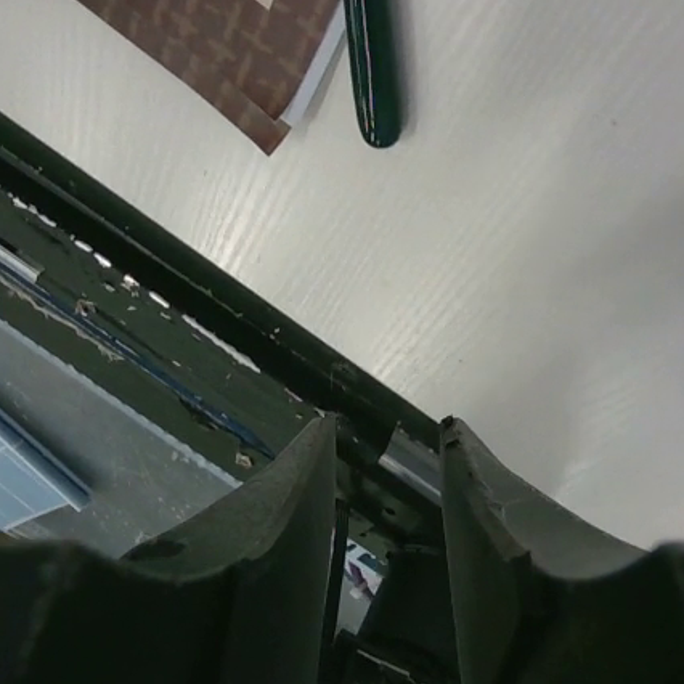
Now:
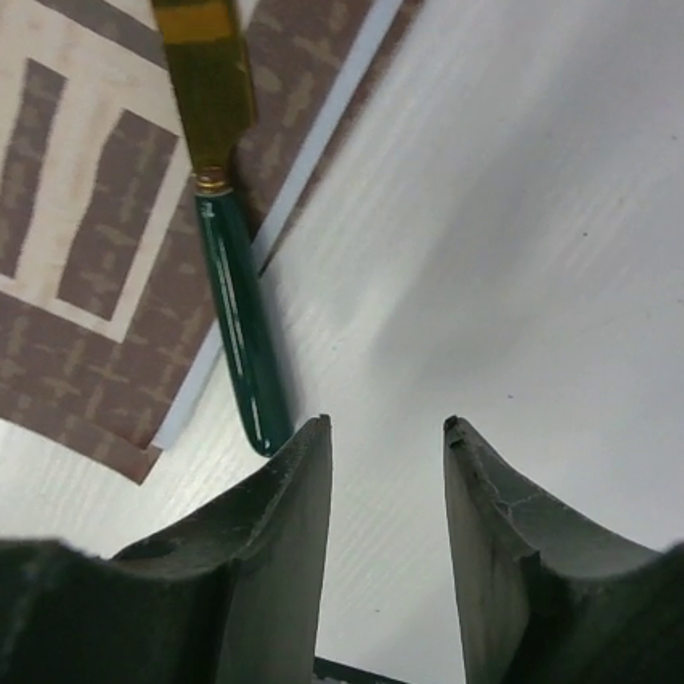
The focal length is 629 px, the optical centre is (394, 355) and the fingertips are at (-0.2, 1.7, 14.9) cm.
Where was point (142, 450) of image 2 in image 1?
[273, 121]
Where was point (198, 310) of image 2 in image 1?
out of view
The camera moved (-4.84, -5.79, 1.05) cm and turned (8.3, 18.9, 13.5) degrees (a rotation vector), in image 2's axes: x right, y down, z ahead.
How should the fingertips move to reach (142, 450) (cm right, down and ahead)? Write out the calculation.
Same point in image 1: (273, 121)
Lens distortion: small
With the camera's turn undone = (273, 121) rotated by (-8.3, -18.9, -13.5) degrees = (-3, 258)
Parallax in y = 258 − 450 = -192 px
Pixels from centre = 258 − 355 = -97 px
Depth = (focal length × move down − pixels from centre × move ahead) ÷ parallax = (629 × (-5.79) − (-97) × 1.05) ÷ (-192) = (-3641.91 − (-101.85)) ÷ (-192) = -3540.06 ÷ (-192) = 18.4 cm
Right of the camera = (x − centre x) × depth ÷ focal length = (142 − 394) × 18.4 ÷ 629 = -7.4 cm
Down from the camera = (y − centre y) × depth ÷ focal length = (450 − 355) × 18.4 ÷ 629 = 2.8 cm
Offset = (right, down, depth) − fingertips = (-7.4, 2.8, 18.4) − (-0.2, 1.7, 14.9) = (-7.2, 1.1, 3.5) cm
Between the fingers? no
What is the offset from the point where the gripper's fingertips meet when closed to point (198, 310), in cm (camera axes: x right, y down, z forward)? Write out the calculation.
Same point in image 1: out of view, so can't triangulate
Depth by eye ≈ 16.4 cm
Right of the camera = (x − centre x) × depth ÷ focal length = (198 − 394) × 16.4 ÷ 629 = -5.1 cm
Down from the camera = (y − centre y) × depth ÷ focal length = (310 − 355) × 16.4 ÷ 629 = -1.2 cm
Offset = (right, down, depth) − fingertips = (-5.1, -1.2, 16.4) − (-0.2, 1.7, 14.9) = (-4.9, -2.9, 1.5) cm
Between the fingers? no
